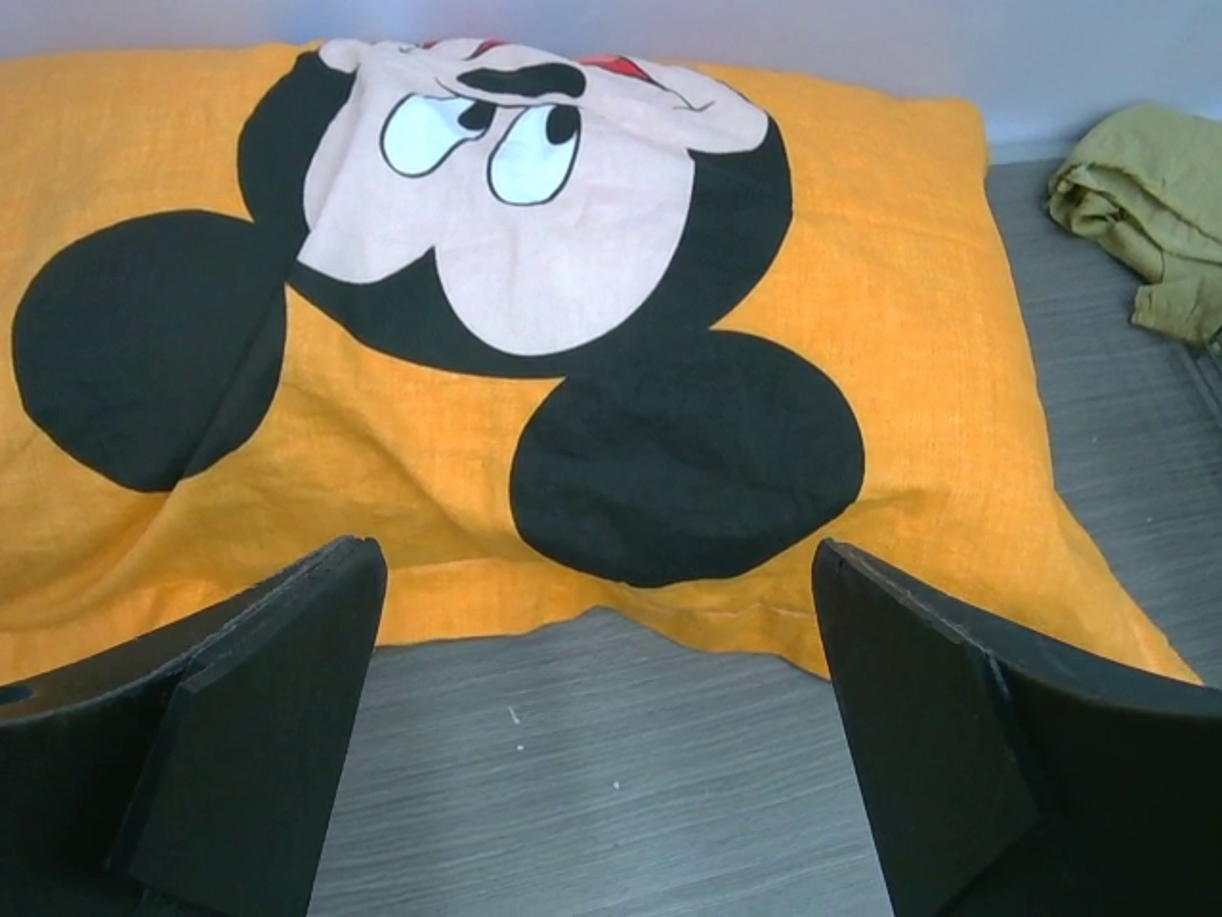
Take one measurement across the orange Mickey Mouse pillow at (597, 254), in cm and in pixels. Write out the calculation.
Real span ≈ 31.3 cm
Opposite edges: (597, 55), (599, 606)
Span in pixels = √((599 - 597)² + (606 - 55)²) = 551 px
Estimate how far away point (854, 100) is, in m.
0.434
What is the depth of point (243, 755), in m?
0.092
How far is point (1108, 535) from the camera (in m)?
0.494
